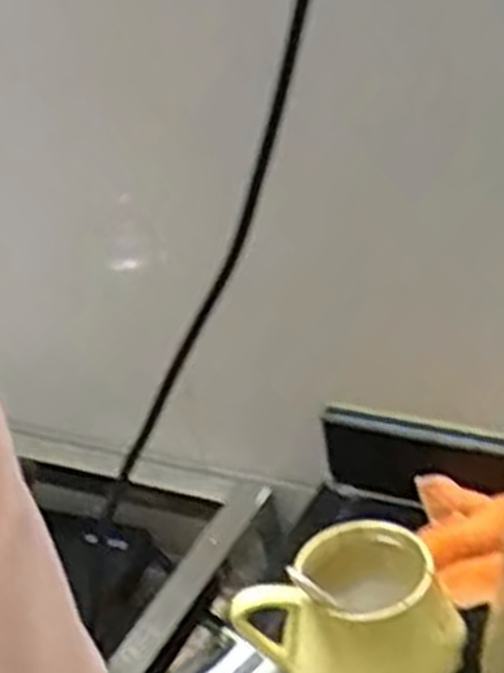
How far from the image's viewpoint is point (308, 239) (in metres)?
0.72

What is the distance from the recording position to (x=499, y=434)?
630mm

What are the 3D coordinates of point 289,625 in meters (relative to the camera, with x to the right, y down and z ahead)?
(0.020, 0.155, 0.548)

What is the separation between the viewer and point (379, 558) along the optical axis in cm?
55.2

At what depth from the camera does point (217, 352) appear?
0.77m

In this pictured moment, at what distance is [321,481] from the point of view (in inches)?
28.44

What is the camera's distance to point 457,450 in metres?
0.65

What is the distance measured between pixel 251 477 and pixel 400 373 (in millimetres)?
157

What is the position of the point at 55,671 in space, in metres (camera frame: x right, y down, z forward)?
(-0.059, 0.101, 0.312)

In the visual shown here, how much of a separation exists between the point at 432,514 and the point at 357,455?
0.218 ft

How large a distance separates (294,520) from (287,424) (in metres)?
0.08

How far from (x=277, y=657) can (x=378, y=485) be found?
16.5 cm

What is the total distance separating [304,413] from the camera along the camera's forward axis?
72.8 centimetres

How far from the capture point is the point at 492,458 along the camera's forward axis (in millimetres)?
640

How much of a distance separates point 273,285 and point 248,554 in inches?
8.05

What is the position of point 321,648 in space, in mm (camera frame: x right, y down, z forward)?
(36, 165, 536)

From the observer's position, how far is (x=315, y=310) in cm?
71.6
